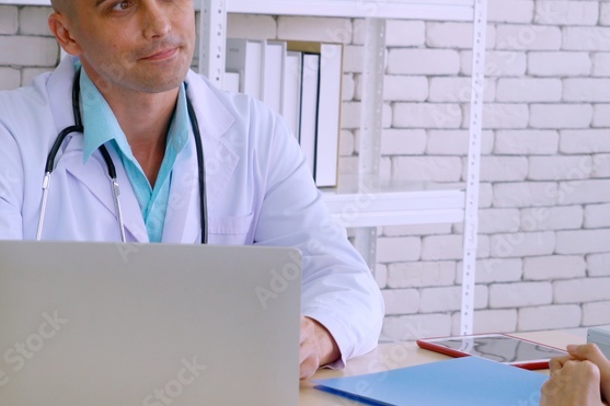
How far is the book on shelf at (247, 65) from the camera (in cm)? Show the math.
Endpoints: (246, 38), (244, 94)
Real size: about 13.4 cm
Size in pixels = sqrt((246 - 244)^2 + (94 - 38)^2) = 56 px
Focal length: about 1140 px
Depth = focal length * real size / size in pixels = 1140 * 13.4 / 56 = 272.8 cm
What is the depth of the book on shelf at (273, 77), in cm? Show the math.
Endpoints: (278, 41), (275, 112)
Real size: about 17.5 cm
Size in pixels = sqrt((278 - 275)^2 + (112 - 41)^2) = 71 px
Depth = focal length * real size / size in pixels = 1140 * 17.5 / 71 = 281.0 cm
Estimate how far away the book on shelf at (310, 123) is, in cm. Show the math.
Endpoints: (315, 53), (311, 173)
Real size: about 30.2 cm
Size in pixels = sqrt((315 - 311)^2 + (173 - 53)^2) = 120 px
Depth = focal length * real size / size in pixels = 1140 * 30.2 / 120 = 286.9 cm
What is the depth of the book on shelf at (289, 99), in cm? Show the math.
Endpoints: (296, 52), (292, 135)
Real size: about 20.9 cm
Size in pixels = sqrt((296 - 292)^2 + (135 - 52)^2) = 83 px
Depth = focal length * real size / size in pixels = 1140 * 20.9 / 83 = 287.1 cm
